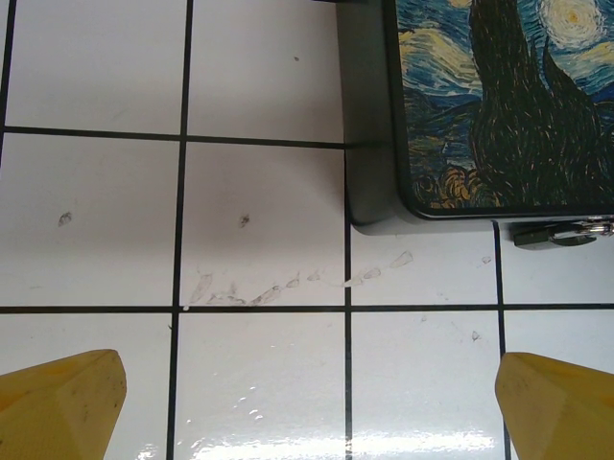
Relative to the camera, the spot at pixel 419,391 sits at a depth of 23 centimetres.
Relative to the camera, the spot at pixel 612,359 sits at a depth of 25 centimetres.
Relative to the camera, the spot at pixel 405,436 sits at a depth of 22 centimetres.
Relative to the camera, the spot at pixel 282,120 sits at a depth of 23 centimetres.
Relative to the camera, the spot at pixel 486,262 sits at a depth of 24 centimetres.
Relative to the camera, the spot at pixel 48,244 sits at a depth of 21 centimetres.
